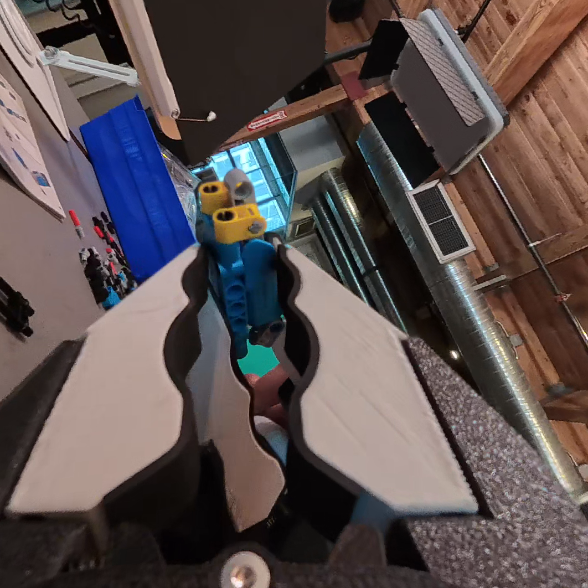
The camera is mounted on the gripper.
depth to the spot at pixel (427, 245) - 399 centimeters.
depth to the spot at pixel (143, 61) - 46 centimeters.
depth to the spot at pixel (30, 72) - 46 centimeters.
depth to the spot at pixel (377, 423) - 8 centimeters.
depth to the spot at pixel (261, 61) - 61 centimeters.
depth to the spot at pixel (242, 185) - 14 centimeters.
